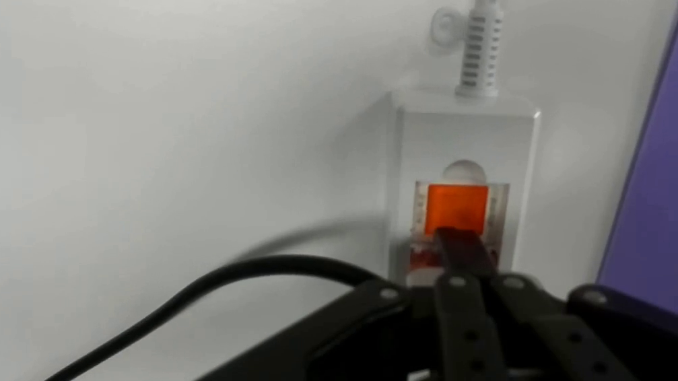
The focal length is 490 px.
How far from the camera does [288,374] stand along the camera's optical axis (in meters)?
0.09

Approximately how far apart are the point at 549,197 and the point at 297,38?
0.12 metres

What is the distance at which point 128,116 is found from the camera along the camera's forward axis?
20.5 cm

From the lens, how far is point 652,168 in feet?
0.66

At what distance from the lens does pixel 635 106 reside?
192mm

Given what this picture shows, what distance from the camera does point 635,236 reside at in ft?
0.69

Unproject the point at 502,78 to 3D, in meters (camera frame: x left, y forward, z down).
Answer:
(-0.064, 0.192, -0.044)

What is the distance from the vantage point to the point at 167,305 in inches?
9.09

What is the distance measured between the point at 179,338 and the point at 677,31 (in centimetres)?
25.3

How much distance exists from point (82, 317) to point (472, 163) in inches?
7.78

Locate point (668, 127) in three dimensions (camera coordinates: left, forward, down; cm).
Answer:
(-13.4, 19.4, -2.6)

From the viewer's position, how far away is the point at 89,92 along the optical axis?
0.666 feet

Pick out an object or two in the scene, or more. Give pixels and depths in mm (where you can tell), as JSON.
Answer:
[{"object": "bright orange rocker switch", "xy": [456, 206], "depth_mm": 163}, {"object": "black cord", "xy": [202, 285]}]

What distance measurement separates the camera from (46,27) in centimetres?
19.6

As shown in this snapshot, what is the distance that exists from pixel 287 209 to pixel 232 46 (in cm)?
6.9

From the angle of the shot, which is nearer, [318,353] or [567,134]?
[318,353]

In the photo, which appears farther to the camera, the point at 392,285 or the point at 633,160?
the point at 633,160

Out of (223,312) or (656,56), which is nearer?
(656,56)
